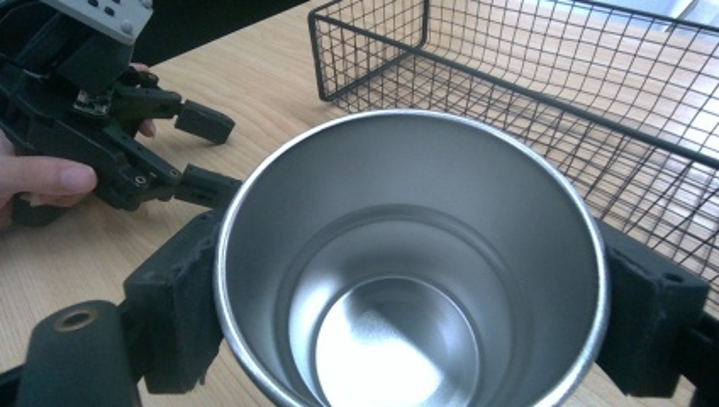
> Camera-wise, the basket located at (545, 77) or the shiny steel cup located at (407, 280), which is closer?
shiny steel cup
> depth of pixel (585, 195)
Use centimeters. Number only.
23.8
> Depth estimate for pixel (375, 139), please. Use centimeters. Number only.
9.6
